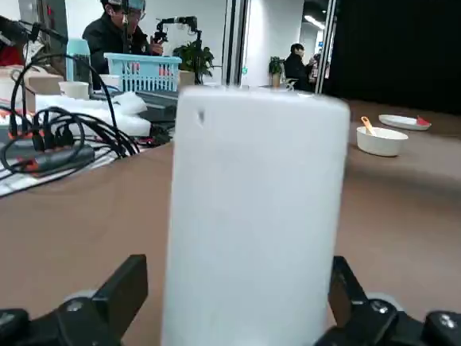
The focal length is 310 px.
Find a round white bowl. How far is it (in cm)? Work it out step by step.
Pixel: (385, 145)
Edge pixels: (357, 138), (401, 145)
Span in pixels = sqrt((401 - 357)^2 + (145 - 138)^2) = 45 px
True span: about 10.1 cm
Depth = focal length * true span / span in pixels = 310 * 10.1 / 45 = 69.6 cm
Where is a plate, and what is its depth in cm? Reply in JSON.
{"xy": [396, 121], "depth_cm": 110.8}
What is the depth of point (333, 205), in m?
0.112
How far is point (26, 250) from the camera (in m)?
0.290
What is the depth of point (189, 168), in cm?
10.3
